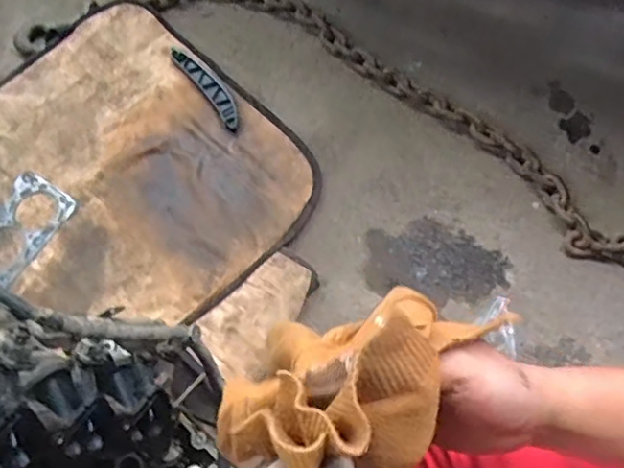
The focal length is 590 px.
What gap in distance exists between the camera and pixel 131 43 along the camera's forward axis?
1.090 m

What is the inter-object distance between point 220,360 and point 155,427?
0.706 ft

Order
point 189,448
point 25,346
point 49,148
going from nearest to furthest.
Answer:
point 25,346
point 189,448
point 49,148

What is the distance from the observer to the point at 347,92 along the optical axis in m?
1.016

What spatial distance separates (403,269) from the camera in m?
0.865

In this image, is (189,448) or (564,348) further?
(564,348)

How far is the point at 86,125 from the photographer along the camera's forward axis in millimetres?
1024

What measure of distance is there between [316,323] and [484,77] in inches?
20.78

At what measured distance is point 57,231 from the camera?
0.931m

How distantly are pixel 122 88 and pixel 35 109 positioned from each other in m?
0.153

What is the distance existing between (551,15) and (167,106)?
0.688m

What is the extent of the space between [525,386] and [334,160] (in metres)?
0.644

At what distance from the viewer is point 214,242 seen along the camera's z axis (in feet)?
2.931

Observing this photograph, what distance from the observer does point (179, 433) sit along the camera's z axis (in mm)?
679

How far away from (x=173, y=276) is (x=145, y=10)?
1.844 ft

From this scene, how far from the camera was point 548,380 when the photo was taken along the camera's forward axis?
1.222 ft

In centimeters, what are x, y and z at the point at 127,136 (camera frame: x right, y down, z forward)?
(-31.2, -16.5, 100.1)

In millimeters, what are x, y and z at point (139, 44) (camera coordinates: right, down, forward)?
(-320, -351, 1093)

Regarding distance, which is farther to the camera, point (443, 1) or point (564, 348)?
point (443, 1)

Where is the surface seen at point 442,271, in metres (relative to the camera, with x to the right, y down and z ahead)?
(0.191, 0.055, 0.863)

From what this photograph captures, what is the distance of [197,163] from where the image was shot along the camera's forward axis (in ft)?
3.176

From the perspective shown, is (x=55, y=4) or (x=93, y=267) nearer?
(x=93, y=267)

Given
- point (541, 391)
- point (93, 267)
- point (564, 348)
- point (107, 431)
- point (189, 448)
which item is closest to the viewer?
point (541, 391)
